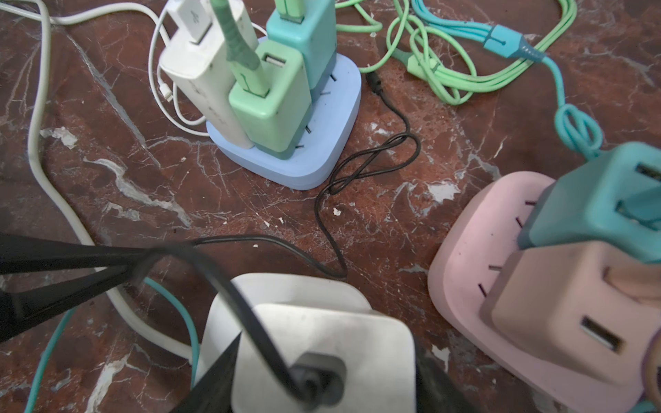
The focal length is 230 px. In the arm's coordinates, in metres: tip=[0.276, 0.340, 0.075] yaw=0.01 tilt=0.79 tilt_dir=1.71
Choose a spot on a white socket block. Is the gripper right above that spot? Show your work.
White socket block: at (193, 63)
Spot straight below the gripper: (319, 341)
Offset right in the picture ≈ -0.052 m
Offset up in the picture ≈ 0.109 m
Picture right, in the arm's axes = (cos(yaw), sin(yaw)) = (cos(0.01), sin(0.01)) = (1.000, 0.010)
Picture up, in the arm's axes = (-sin(yaw), cos(yaw)) = (-0.010, 1.000)
Move = offset right × picture right + offset up × picture up = -0.052 × (1.000, 0.010) + 0.109 × (-0.010, 1.000) = (-0.053, 0.108) m
New position = tip + move = (0.276, 0.340) + (-0.053, 0.108) = (0.223, 0.448) m
Distance to move = √((-0.053)² + 0.108²) = 0.120 m
Lined up (within 0.02 m)? 0.120 ≥ 0.02, so no
